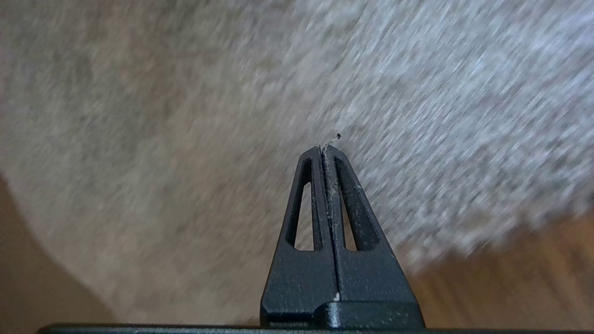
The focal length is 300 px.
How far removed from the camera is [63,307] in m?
0.314

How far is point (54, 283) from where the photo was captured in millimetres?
307
